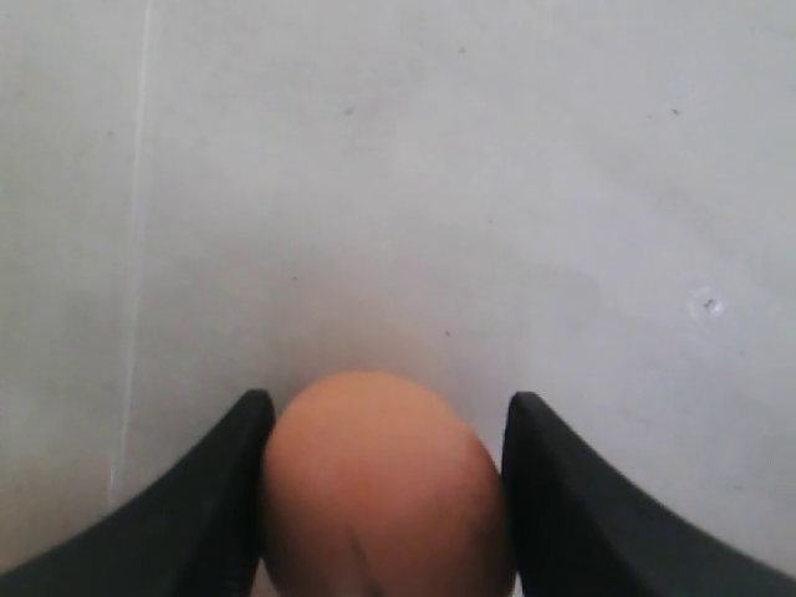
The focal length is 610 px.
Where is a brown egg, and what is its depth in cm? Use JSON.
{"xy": [382, 494], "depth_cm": 8.6}
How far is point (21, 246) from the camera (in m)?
0.117
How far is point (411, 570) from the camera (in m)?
0.083
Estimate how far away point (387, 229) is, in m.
0.122
